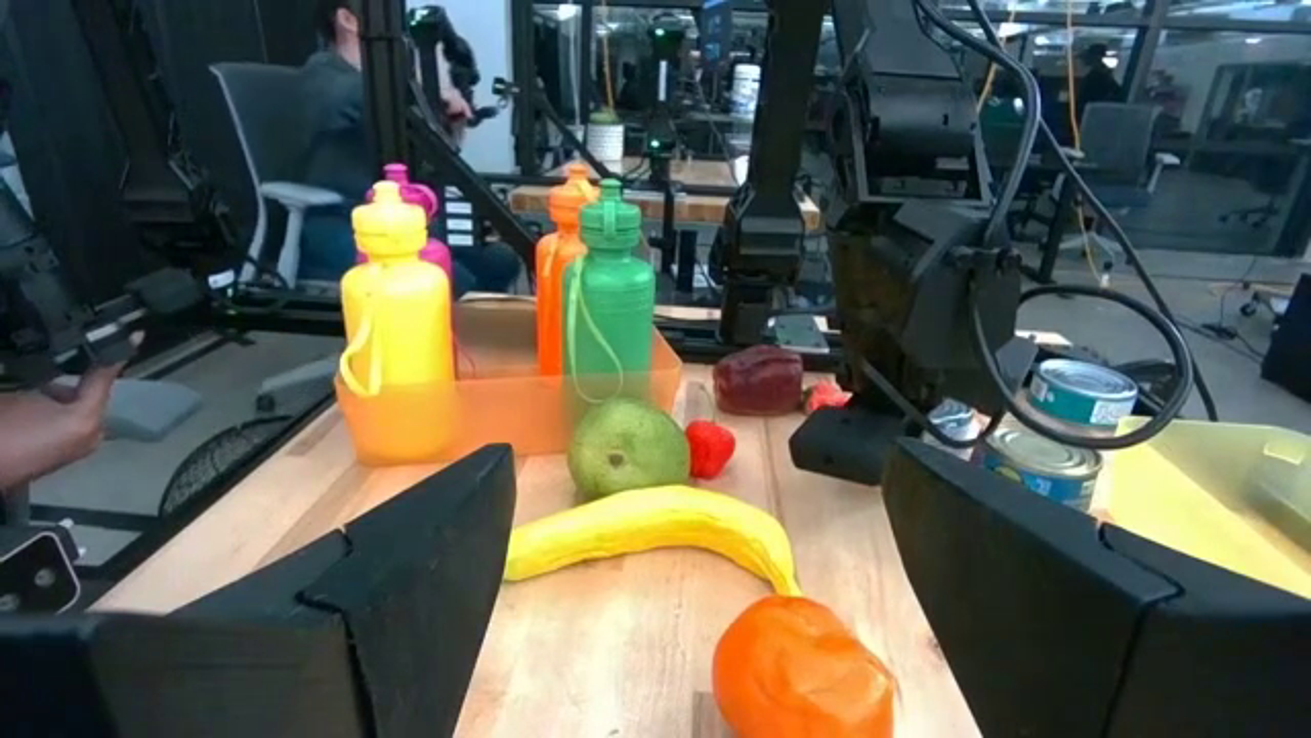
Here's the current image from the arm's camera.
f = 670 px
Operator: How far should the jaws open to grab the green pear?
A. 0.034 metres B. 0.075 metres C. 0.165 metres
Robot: B.
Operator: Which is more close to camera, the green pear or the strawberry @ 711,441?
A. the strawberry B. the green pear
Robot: B.
